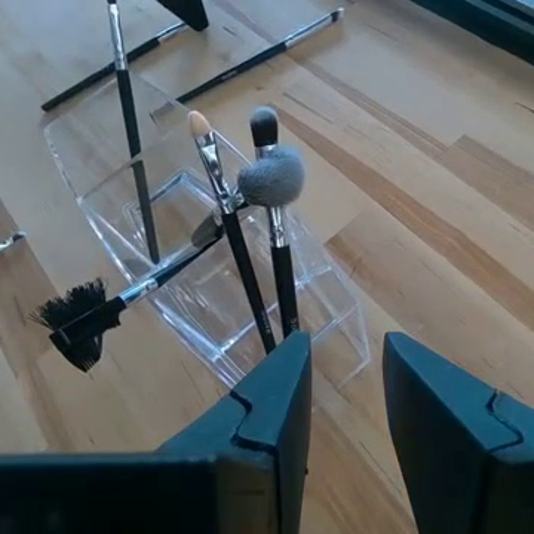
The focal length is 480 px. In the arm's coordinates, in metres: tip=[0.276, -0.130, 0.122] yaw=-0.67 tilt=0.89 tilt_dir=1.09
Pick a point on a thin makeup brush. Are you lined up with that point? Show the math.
Thin makeup brush: pixel (123, 76)
Where the gripper would land, going straight down: (395, 445)
Error right in the picture ≈ -0.120 m
Error up in the picture ≈ 0.170 m
Picture right, in the arm's axes = (cos(yaw), sin(yaw)) = (cos(-0.67), sin(-0.67)) = (0.784, -0.621)
Picture up, in the arm's axes = (-sin(yaw), cos(yaw)) = (0.621, 0.784)
Move = error right · picture right + error up · picture up = -0.120 · (0.784, -0.621) + 0.170 · (0.621, 0.784) = (0.011, 0.208) m
New position = tip + move = (0.276, -0.130) + (0.011, 0.208) = (0.287, 0.078) m
Length of the move = √(0.011² + 0.208²) = 0.208 m
Lined up (within 0.02 m)? 0.208 ≥ 0.02, so no
